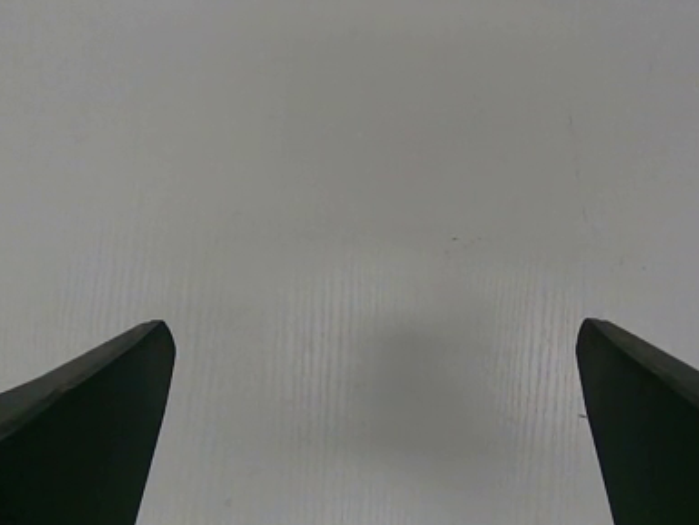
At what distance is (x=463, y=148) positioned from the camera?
37.8cm

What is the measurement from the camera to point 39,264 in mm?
399

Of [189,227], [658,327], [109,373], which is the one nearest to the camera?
[109,373]

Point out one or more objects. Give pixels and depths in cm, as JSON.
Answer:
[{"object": "table", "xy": [376, 338], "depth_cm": 37.2}]

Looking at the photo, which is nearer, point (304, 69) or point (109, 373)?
point (109, 373)

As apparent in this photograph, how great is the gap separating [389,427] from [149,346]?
0.804ft

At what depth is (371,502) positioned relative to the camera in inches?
14.34

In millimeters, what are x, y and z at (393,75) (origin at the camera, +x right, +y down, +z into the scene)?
(24, -103, 387)

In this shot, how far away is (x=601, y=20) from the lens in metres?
0.378

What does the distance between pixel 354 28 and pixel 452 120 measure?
0.077 m

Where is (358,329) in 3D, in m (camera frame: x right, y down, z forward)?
(0.005, 0.035, 0.374)

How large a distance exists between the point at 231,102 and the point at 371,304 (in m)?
0.137

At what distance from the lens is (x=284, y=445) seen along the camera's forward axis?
0.372 metres

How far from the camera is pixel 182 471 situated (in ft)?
1.238

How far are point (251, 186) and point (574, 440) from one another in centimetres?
21.6

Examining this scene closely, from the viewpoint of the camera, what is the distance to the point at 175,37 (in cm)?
40.5

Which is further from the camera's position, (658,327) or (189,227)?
(189,227)

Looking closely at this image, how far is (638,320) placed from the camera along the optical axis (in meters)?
0.358
